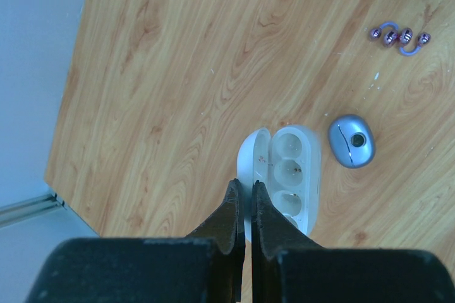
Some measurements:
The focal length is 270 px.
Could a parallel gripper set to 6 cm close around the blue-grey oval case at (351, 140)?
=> yep
